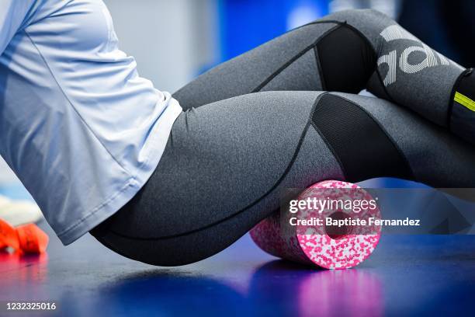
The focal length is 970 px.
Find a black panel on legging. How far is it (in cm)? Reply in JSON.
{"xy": [358, 141], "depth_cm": 166.0}
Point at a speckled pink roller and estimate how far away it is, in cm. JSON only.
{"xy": [319, 236], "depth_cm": 167.8}
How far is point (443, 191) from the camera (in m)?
1.759
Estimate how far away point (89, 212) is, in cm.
154.4
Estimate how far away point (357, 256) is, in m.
1.702
